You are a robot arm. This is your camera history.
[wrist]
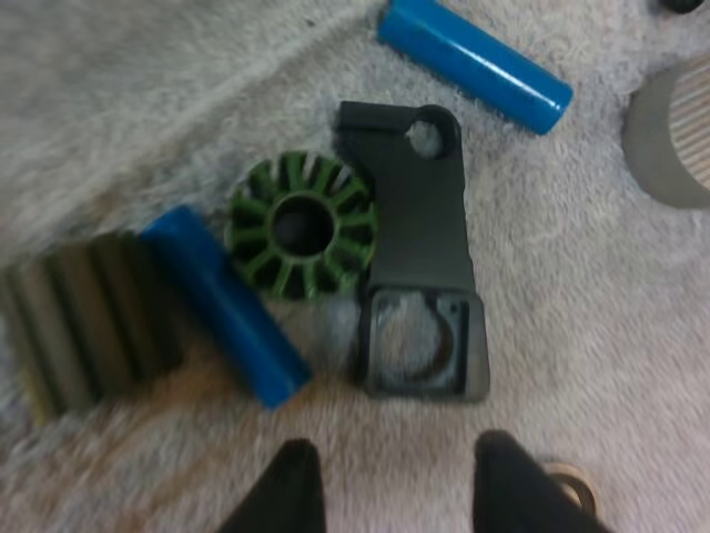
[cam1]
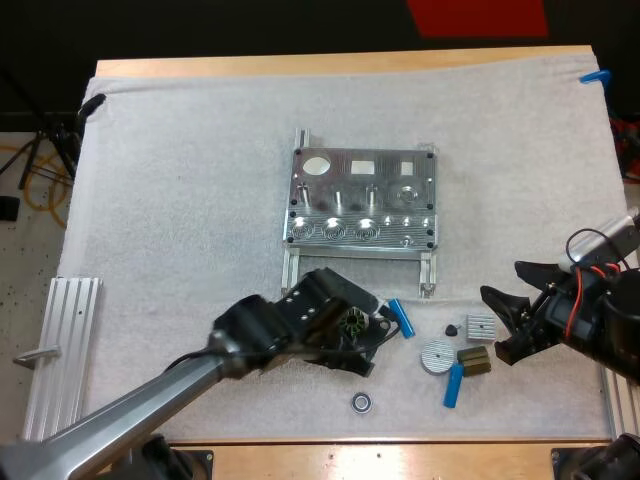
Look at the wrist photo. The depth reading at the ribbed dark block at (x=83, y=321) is 17 cm.
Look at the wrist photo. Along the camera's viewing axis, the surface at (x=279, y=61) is 21 cm out.
